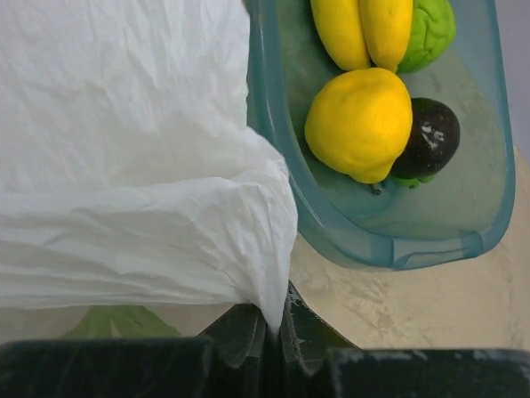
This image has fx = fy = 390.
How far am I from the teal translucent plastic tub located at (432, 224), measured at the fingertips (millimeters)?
175 millimeters away.
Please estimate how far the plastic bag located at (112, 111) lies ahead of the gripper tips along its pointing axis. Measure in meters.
Around 0.050 meters to go.
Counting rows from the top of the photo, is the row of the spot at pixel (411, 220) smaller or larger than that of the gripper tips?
The row number is smaller for the spot at pixel (411, 220).
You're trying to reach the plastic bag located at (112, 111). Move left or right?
My answer: left.
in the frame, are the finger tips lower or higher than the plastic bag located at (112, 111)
The finger tips are lower in the frame.
